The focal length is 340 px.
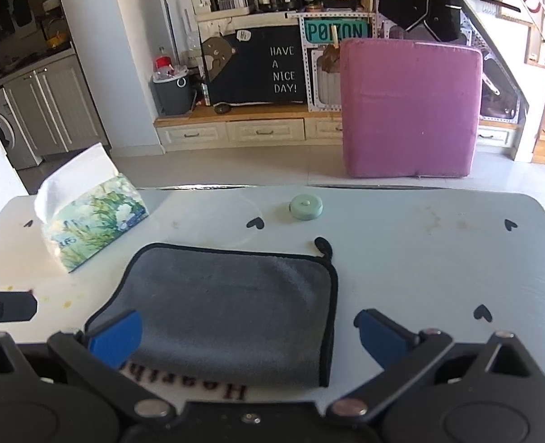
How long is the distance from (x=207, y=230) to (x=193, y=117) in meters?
1.744

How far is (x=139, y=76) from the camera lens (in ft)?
6.102

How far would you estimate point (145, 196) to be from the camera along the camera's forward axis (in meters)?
0.601

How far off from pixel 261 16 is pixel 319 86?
519mm

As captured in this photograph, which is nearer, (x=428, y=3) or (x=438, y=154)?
(x=428, y=3)

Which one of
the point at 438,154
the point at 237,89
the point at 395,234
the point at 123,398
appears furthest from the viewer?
the point at 237,89

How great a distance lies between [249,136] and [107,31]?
1.146 meters

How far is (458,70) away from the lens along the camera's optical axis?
1365 mm

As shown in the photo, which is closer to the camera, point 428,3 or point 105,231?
point 105,231

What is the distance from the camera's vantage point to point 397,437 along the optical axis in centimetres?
4.7

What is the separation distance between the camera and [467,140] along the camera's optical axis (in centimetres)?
157.6

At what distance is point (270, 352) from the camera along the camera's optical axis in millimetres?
335

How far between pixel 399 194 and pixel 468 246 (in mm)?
150

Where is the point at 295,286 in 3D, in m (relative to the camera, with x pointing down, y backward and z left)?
(0.080, -0.407, -0.028)

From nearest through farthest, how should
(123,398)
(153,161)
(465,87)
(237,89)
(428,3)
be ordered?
(123,398) < (428,3) < (465,87) < (237,89) < (153,161)

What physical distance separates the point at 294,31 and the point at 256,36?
0.728 ft

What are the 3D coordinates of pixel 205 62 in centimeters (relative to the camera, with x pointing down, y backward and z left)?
(-97.4, -185.7, 39.4)

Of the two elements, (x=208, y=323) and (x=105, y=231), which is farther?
(x=105, y=231)

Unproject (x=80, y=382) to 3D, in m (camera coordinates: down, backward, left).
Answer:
(0.036, -0.061, 0.043)

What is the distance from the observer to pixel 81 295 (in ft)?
1.442

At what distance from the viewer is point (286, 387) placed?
0.323 metres

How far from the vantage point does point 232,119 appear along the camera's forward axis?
199.7 cm

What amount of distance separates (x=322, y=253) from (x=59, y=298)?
16.02 inches
